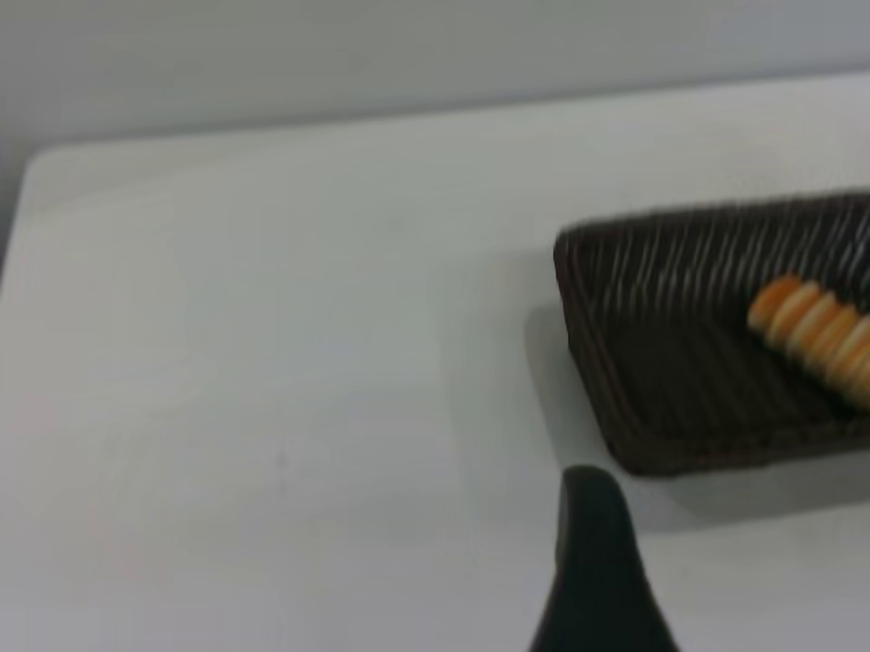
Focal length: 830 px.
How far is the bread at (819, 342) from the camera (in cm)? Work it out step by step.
True size ≈ 5.7 cm
Edge pixels: (802, 368), (846, 303)
Size in the image = sqrt((846 - 802)^2 + (368 - 303)^2) = 78 px
Distance from the camera = focal length * true size / size in the image = 830 * 5.7 / 78 = 60.7 cm
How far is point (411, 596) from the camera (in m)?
0.527
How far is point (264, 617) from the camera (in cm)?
51.9
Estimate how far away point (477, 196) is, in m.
0.753
